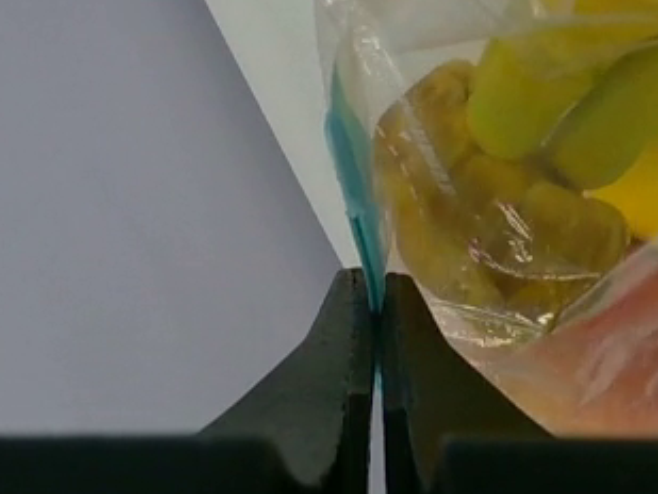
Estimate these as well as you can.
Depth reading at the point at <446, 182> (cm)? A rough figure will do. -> about 15 cm
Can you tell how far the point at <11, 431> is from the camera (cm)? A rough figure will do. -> about 77 cm
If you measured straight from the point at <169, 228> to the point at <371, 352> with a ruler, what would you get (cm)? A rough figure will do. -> about 71 cm
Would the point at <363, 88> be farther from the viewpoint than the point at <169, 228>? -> no
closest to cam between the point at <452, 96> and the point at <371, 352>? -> the point at <371, 352>
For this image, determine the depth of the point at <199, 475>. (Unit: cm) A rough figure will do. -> about 3 cm
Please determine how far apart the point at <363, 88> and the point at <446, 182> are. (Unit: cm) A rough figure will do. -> about 2 cm
